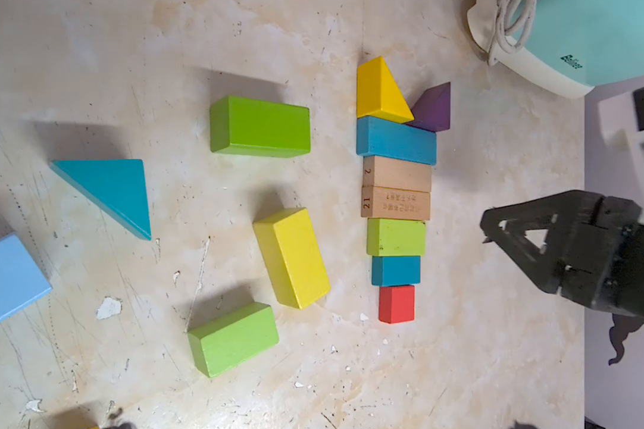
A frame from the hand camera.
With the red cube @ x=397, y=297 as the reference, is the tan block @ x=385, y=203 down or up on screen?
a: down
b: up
b
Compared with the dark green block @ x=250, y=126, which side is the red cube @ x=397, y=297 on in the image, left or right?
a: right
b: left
a
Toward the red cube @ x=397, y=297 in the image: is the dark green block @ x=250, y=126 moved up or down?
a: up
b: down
b
